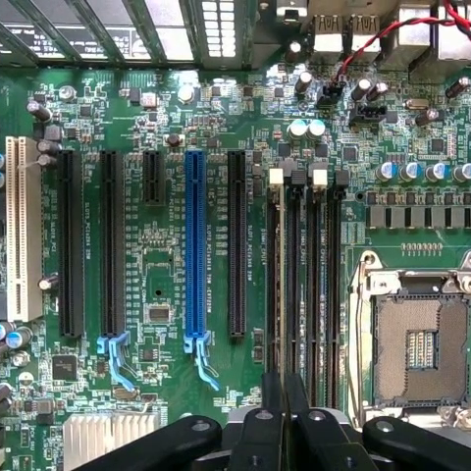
the empty processor socket observed depth (millimetres): 201
required jaw opening for the empty processor socket (millimetres): 49
